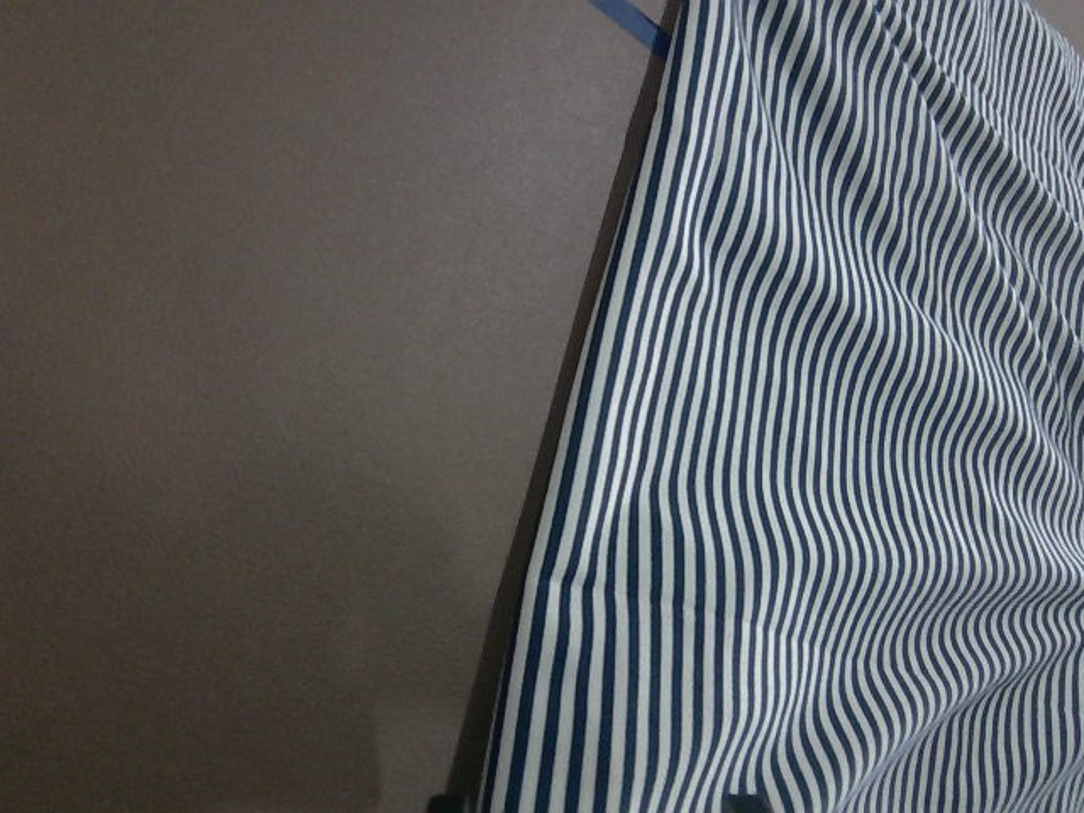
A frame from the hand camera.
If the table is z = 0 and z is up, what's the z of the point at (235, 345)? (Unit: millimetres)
about 0 mm
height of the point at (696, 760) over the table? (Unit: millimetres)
about 16 mm
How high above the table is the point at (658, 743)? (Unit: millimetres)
about 16 mm
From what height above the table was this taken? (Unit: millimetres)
about 168 mm
